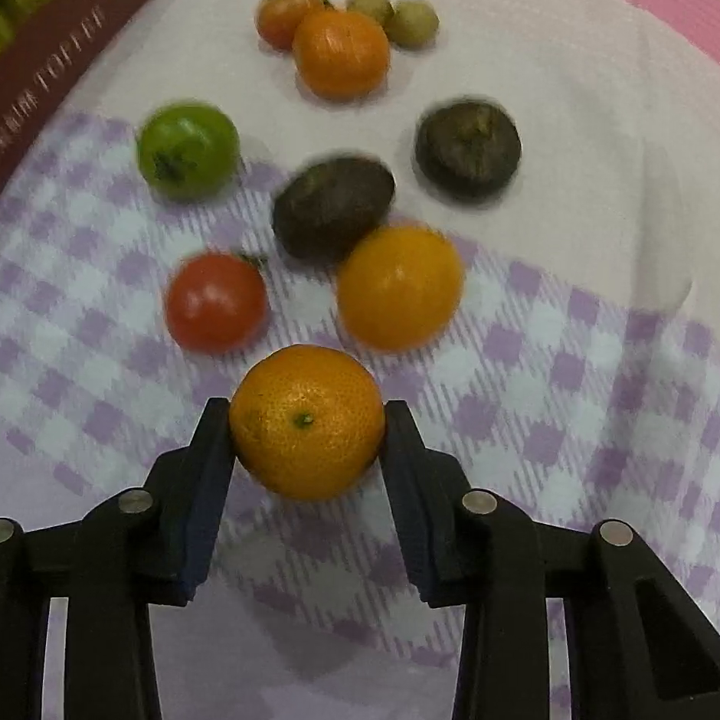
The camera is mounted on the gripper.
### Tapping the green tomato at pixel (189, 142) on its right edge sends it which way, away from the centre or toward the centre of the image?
away from the centre

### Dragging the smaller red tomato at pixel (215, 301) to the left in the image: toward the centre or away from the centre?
away from the centre

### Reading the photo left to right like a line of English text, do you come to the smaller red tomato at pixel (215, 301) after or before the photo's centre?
before

